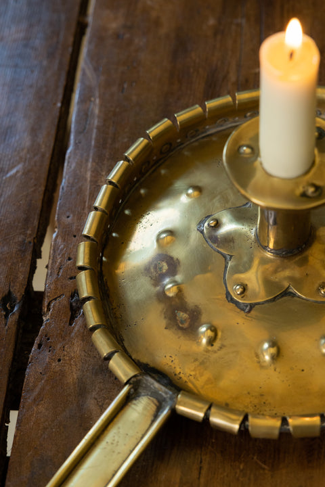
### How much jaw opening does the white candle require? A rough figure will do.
approx. 2 cm

